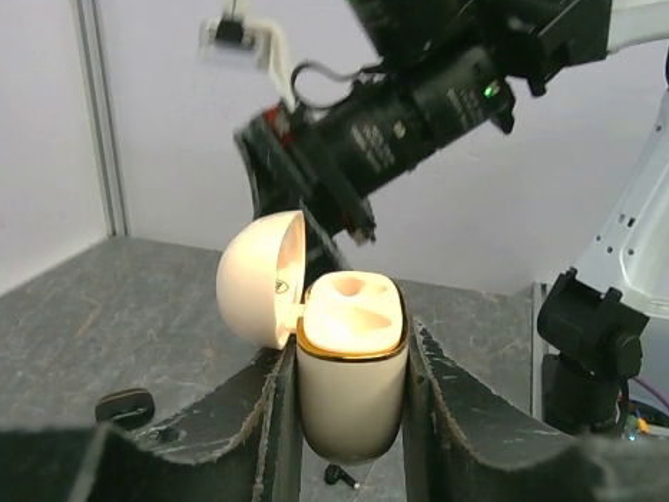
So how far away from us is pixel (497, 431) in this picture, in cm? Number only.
7.7

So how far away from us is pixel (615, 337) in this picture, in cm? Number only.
47.2

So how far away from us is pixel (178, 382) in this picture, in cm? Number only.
61.2

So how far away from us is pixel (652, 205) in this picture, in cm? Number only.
45.6

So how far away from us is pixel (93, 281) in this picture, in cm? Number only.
82.9

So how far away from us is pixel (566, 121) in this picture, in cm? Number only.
73.9

